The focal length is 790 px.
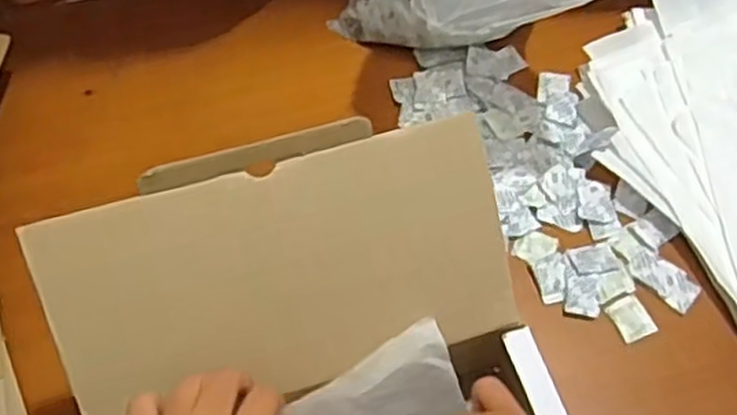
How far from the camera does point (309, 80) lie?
0.75 metres

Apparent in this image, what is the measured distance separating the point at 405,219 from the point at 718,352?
0.980ft

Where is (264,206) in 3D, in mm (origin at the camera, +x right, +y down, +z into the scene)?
(-62, 0, 471)

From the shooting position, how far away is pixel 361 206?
0.48 metres

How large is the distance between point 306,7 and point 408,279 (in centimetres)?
37.8

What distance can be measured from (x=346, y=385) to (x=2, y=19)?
1.770 feet

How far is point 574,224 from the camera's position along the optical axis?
2.190ft

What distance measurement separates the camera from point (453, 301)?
1.675ft

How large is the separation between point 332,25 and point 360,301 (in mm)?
357

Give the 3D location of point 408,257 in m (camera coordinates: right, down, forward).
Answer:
(0.025, 0.031, 0.497)

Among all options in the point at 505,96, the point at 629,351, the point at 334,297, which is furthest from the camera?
the point at 505,96

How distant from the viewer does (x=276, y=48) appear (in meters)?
0.77

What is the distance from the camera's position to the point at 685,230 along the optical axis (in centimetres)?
64.3

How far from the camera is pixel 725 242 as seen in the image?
626mm

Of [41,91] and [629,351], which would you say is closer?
[629,351]

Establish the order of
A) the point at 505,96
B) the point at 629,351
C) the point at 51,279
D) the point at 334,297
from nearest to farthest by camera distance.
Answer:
1. the point at 51,279
2. the point at 334,297
3. the point at 629,351
4. the point at 505,96

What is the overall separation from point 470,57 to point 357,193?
12.28 inches

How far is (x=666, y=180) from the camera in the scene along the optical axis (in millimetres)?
652

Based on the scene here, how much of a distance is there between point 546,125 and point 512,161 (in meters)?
0.05

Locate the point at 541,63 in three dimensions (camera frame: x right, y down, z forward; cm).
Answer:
(16.9, -14.0, 77.1)

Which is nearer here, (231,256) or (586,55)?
(231,256)

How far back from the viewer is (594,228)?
0.67 m

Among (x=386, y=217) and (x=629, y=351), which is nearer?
(x=386, y=217)
